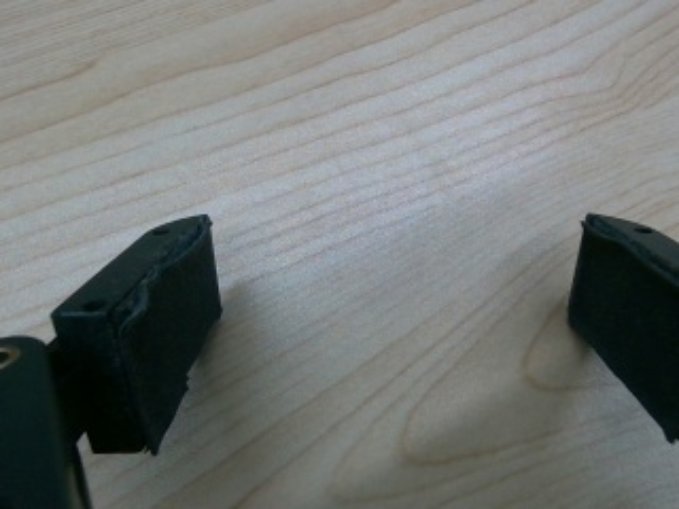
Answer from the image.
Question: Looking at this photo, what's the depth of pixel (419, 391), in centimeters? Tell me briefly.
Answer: From the lens, pixel (419, 391) is about 9.3cm away.

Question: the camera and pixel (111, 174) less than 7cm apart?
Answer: No

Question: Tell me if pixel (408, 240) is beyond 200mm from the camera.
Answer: No

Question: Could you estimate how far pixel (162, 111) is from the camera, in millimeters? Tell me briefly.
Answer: The camera is separated from pixel (162, 111) by 126mm.

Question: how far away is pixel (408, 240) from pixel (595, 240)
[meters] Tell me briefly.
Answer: The actual distance between pixel (595, 240) and pixel (408, 240) is close to 0.041m.

